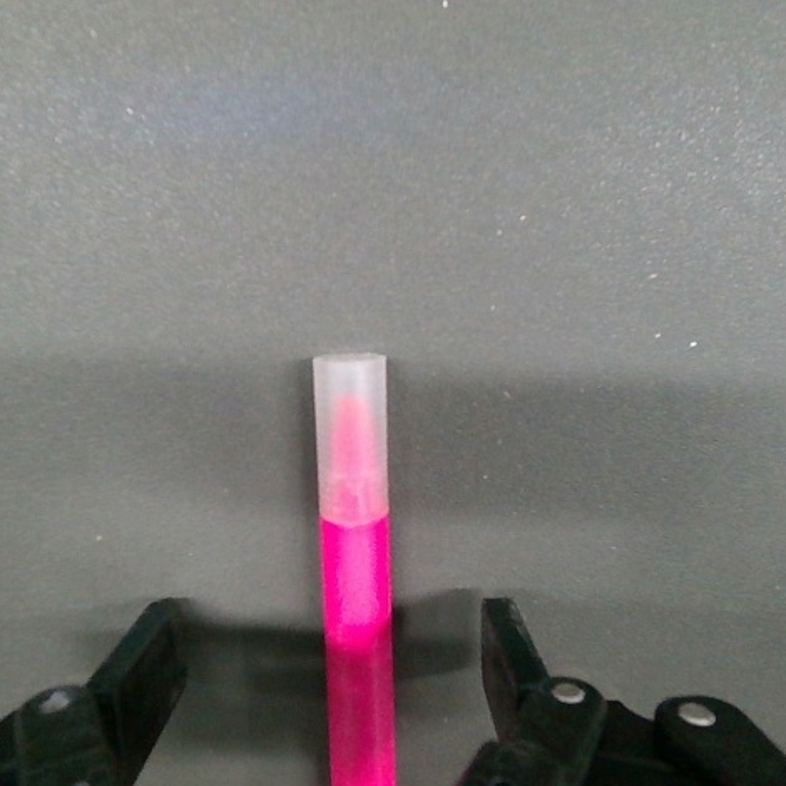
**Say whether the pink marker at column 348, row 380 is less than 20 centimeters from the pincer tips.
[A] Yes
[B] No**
[A] Yes

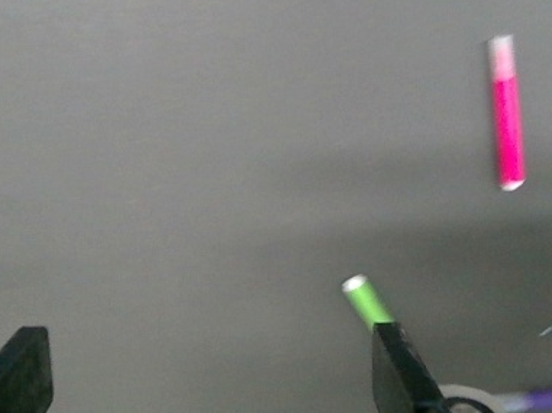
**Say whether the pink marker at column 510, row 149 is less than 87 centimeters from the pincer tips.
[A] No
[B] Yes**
[B] Yes

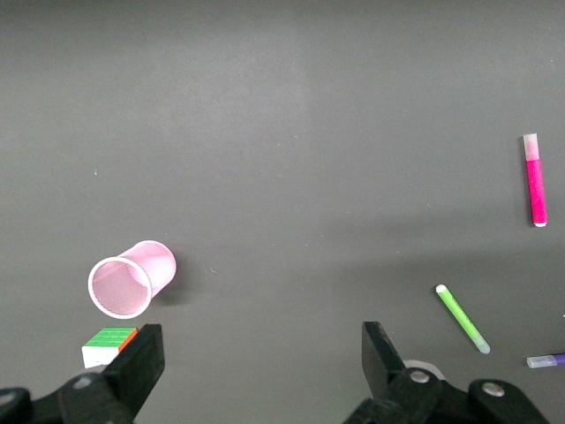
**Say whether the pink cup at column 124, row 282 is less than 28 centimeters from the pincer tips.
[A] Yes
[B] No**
[B] No

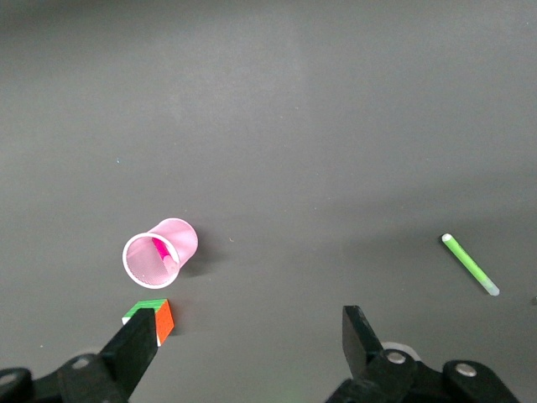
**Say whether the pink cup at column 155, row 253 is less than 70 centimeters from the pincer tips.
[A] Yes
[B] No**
[A] Yes

